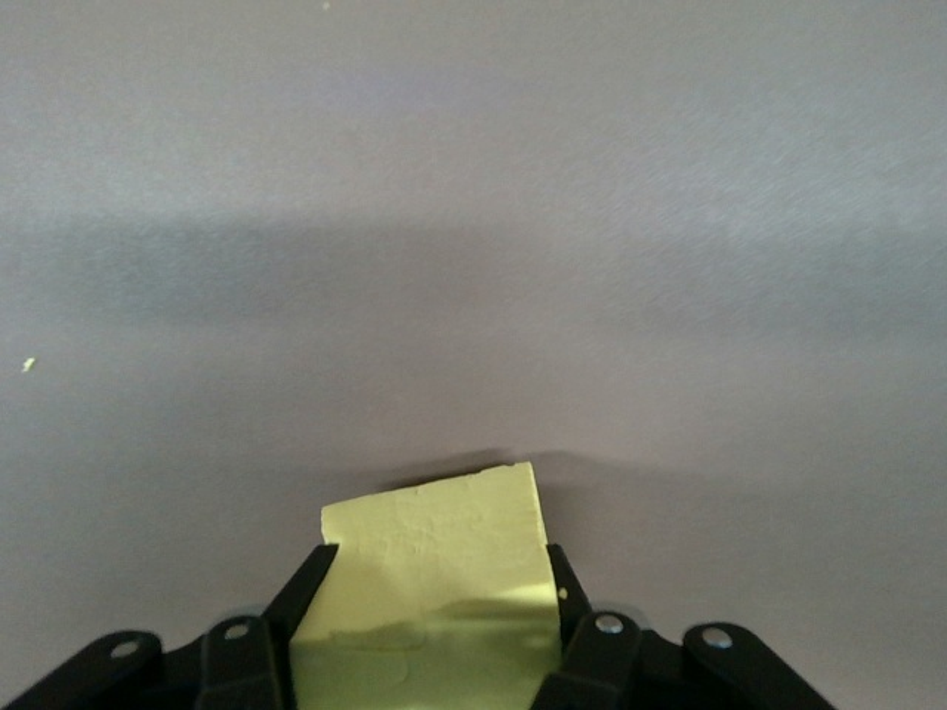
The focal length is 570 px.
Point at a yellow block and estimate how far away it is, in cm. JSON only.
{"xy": [432, 614], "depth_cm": 12.2}
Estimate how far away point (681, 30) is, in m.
0.16
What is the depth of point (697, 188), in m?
0.17
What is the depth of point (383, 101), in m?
0.17
